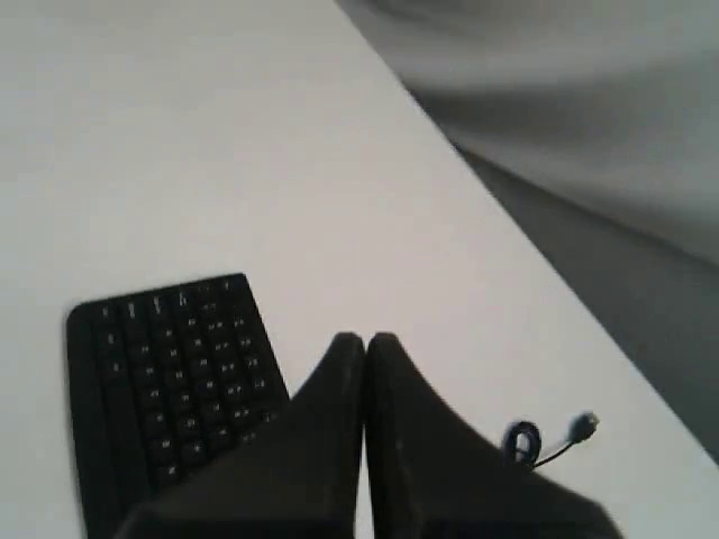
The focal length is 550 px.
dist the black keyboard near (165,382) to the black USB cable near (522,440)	0.30 metres.
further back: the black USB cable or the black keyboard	The black USB cable.
